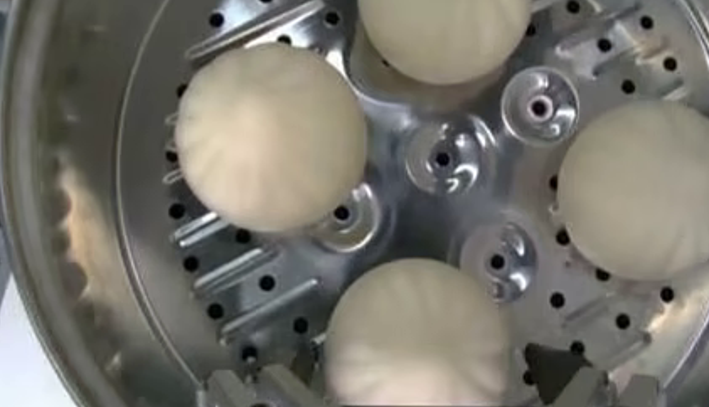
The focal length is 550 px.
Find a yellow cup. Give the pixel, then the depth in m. not found
At which pixel can you see a bun, and how far away, in m? (416, 352), 0.222 meters
what's the real distance the point at (27, 91) to the point at (73, 64)
Give it in m. 0.025
